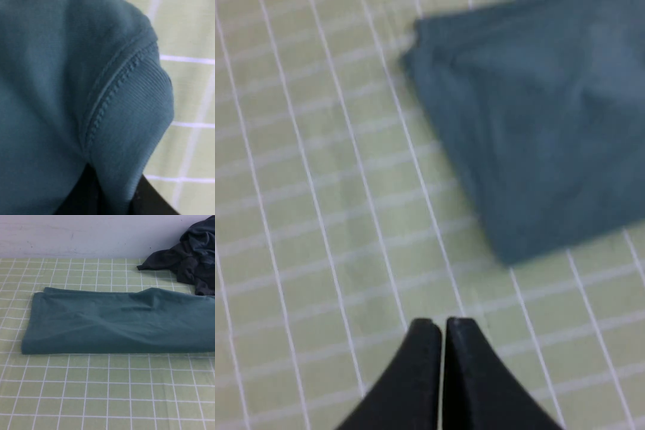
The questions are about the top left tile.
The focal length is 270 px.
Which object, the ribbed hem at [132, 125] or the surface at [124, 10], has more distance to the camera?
surface at [124, 10]
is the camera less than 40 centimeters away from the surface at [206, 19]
yes
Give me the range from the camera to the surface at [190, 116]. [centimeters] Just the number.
16.6
